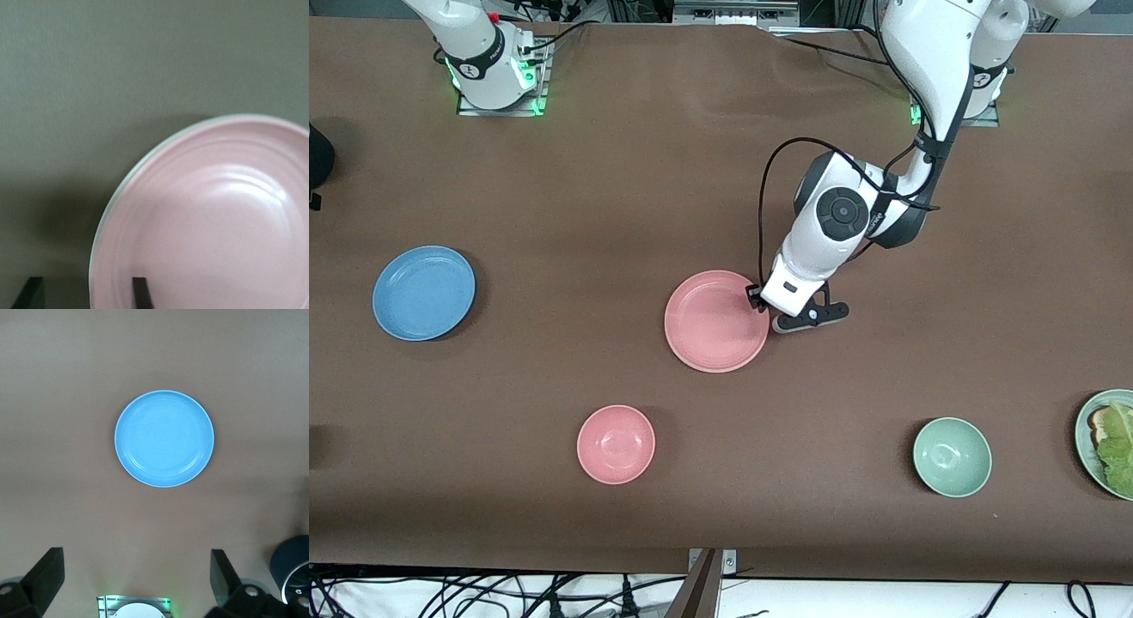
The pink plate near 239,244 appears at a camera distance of 0.226 metres.
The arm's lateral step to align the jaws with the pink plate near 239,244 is 0.103 metres right.
